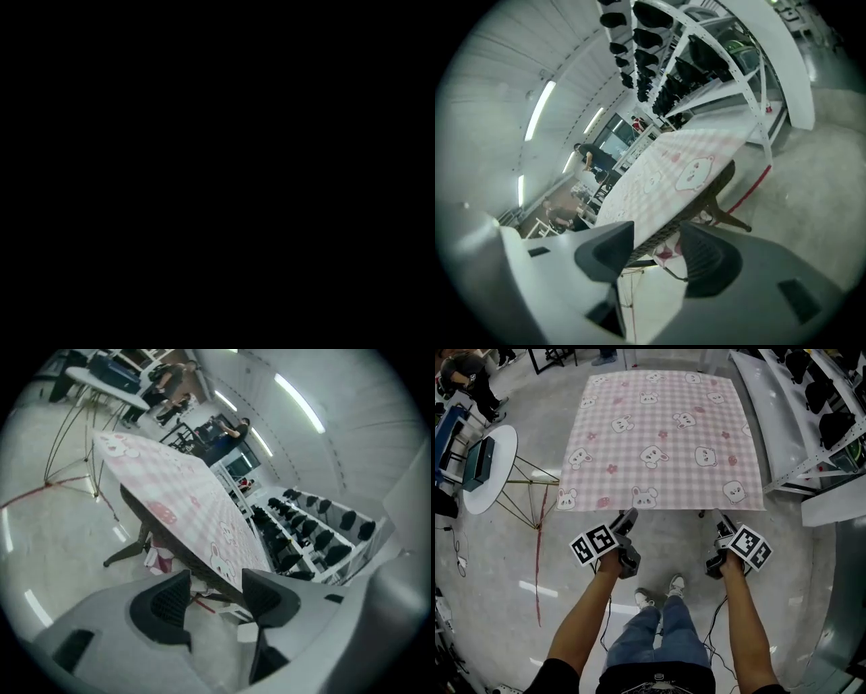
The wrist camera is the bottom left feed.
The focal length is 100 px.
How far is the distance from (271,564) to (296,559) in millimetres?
518

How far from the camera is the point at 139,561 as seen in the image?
577 mm

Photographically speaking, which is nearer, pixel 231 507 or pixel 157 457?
pixel 157 457

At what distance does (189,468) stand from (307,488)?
4.089 meters

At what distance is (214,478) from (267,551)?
151.0 centimetres

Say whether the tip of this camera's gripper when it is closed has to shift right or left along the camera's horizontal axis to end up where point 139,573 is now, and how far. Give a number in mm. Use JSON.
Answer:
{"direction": "left", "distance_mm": 509}

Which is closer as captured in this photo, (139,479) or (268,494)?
(139,479)

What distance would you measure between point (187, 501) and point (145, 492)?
8.9cm

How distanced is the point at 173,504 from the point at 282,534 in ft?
4.991

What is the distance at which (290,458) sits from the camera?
258.6 centimetres

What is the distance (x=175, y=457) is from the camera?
0.256 meters

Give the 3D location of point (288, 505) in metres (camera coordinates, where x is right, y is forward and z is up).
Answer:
(1.307, 1.562, 0.273)

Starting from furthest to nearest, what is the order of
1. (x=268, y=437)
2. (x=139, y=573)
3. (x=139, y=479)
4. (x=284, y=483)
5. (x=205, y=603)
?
(x=284, y=483)
(x=268, y=437)
(x=205, y=603)
(x=139, y=573)
(x=139, y=479)

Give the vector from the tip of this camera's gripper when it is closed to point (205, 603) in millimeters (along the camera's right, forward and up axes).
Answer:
(-96, 685, -723)

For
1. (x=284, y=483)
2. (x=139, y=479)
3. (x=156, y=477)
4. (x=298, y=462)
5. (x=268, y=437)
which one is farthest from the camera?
(x=284, y=483)

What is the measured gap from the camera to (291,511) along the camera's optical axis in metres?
1.447

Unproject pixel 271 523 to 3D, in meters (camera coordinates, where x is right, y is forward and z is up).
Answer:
(0.883, 1.480, -0.035)

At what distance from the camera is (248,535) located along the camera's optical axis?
0.582 meters

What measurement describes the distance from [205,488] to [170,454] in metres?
0.160

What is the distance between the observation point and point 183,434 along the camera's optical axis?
83.84 inches

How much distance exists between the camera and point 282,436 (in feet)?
7.201

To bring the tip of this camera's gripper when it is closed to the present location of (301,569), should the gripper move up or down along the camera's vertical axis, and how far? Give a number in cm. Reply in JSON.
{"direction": "down", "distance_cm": 46.6}

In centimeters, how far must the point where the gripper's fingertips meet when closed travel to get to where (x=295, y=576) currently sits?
91.0

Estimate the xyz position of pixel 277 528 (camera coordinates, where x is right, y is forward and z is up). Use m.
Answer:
(0.956, 1.417, -0.108)

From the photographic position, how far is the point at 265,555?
1177 mm

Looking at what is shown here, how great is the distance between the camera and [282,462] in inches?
126.62

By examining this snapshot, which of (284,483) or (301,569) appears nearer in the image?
(301,569)
